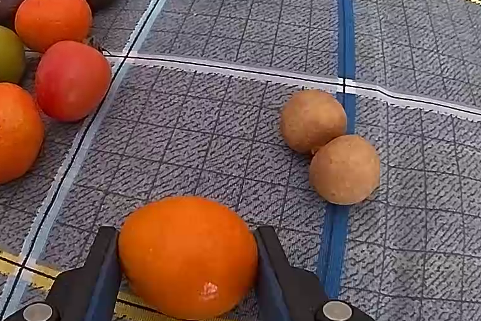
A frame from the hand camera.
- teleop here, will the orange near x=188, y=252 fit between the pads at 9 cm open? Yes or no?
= yes
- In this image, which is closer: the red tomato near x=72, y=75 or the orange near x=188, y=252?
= orange
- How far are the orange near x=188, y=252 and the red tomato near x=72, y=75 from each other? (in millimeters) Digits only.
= 87
